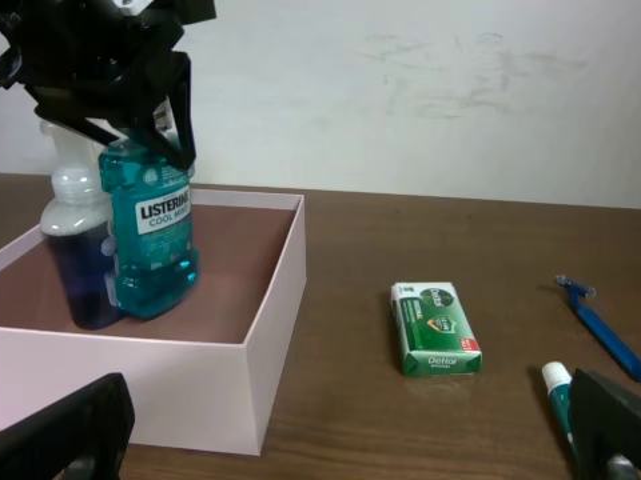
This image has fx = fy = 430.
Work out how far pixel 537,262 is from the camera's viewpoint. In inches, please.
Somewhere near 18.2 inches.
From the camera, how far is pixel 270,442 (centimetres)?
27.5 centimetres, roughly.
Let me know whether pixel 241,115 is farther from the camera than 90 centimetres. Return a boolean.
false
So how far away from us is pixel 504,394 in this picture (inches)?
It's roughly 12.0 inches from the lens.
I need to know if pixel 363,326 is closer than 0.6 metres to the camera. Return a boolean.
true
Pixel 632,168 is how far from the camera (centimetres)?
55.9 centimetres.
